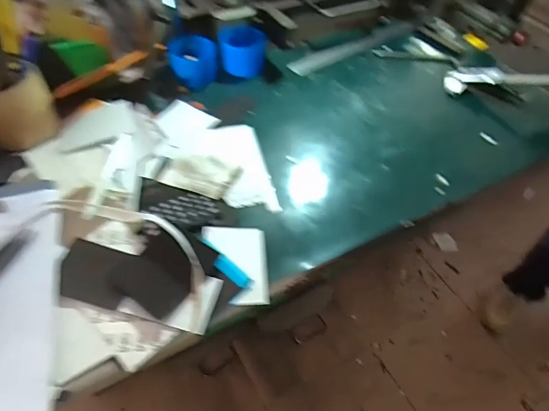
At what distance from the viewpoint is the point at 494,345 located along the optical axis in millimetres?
1328

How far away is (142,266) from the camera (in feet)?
1.334

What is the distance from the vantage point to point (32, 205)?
0.438 m

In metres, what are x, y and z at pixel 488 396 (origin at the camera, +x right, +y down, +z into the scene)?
(0.659, 0.589, 1.226)

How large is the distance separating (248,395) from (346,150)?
914 millimetres

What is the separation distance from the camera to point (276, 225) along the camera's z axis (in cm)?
45.3

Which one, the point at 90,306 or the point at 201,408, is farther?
the point at 201,408

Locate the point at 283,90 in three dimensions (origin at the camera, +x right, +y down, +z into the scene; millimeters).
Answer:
(14, -177, 613)

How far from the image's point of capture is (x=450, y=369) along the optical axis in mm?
1280

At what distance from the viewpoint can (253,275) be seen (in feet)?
1.334

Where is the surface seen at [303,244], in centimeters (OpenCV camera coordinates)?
(3.2, 4.3, 44.3)

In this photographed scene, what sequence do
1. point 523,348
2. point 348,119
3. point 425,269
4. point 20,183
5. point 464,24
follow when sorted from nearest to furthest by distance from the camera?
point 20,183 → point 348,119 → point 464,24 → point 523,348 → point 425,269

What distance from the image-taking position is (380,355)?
1289 mm

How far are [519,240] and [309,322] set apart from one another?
2.812 feet

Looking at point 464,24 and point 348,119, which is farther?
point 464,24

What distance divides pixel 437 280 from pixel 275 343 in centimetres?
67.4

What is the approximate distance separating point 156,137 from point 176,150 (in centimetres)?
3.2

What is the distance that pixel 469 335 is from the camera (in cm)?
134.8

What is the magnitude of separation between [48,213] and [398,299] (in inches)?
49.59

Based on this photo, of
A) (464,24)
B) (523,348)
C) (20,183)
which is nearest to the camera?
(20,183)

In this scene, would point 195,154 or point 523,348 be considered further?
point 523,348

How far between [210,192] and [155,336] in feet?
0.565

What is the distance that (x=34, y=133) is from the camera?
495 mm
